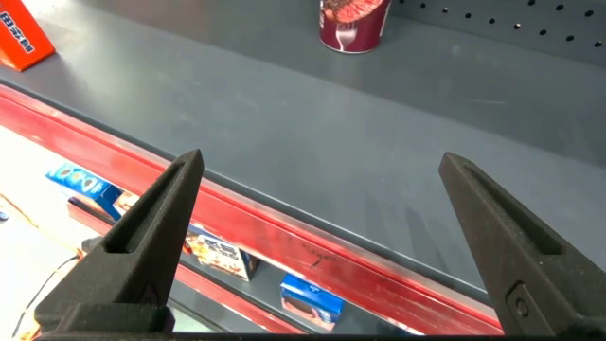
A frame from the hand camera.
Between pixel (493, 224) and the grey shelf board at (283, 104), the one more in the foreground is pixel (493, 224).
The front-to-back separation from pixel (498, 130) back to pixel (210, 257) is 11.3 in.
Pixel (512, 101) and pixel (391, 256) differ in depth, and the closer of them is pixel (391, 256).
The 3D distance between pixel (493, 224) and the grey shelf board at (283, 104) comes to 8.9 in.
